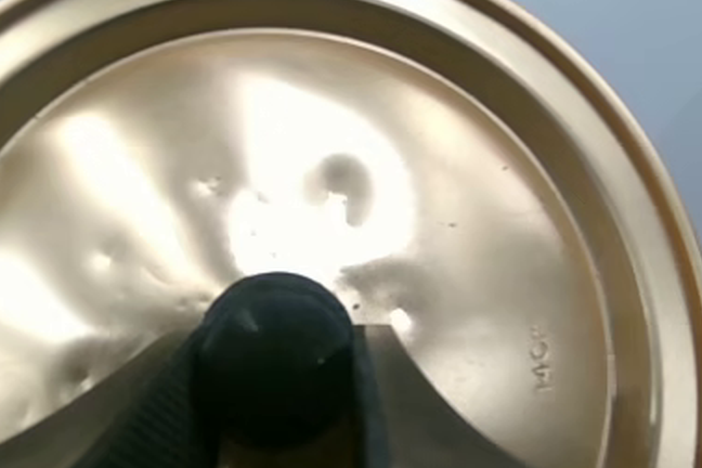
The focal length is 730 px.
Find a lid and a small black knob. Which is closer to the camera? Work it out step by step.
Lid: at (192, 112), depth: about 15.1 cm
Small black knob: at (275, 344), depth: about 11.4 cm
Depths: 11.4 < 15.1
Closer: small black knob
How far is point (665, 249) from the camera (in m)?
0.15
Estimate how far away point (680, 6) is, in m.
0.49
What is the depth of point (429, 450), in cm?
7.3
